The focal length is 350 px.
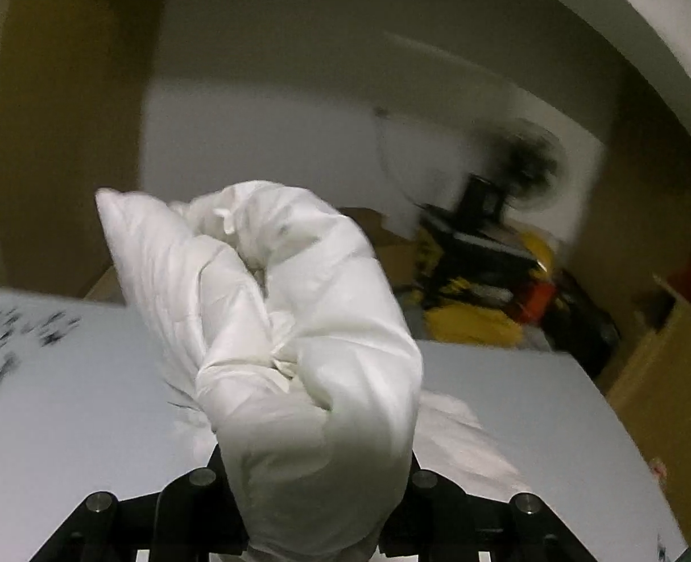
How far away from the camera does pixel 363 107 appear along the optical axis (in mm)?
1599

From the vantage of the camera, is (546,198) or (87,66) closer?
(87,66)

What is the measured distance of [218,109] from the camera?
58.88 inches

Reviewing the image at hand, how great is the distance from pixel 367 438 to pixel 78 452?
0.383 metres

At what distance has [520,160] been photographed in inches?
58.46

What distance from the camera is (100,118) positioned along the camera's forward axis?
100.4 centimetres

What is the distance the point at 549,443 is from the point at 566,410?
12.7 centimetres

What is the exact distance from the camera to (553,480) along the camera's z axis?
39.1 cm

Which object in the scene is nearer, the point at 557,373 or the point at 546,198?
the point at 557,373

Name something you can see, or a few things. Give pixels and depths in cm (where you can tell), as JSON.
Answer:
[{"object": "white puffy quilted garment", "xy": [298, 349]}, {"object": "fan", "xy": [526, 161], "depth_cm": 147.2}, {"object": "white table", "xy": [8, 440]}]

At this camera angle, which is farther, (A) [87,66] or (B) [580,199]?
(B) [580,199]

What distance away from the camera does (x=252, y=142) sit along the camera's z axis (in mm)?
1592

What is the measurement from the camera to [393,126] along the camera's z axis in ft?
5.444

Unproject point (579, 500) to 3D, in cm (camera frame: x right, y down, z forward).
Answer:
(35.6, 30.1, 35.6)

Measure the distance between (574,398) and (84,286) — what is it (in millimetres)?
1553

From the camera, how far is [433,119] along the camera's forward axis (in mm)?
1662

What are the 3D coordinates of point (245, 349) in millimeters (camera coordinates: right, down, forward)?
(-28, 19, 94)

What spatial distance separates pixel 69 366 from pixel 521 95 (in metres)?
2.229
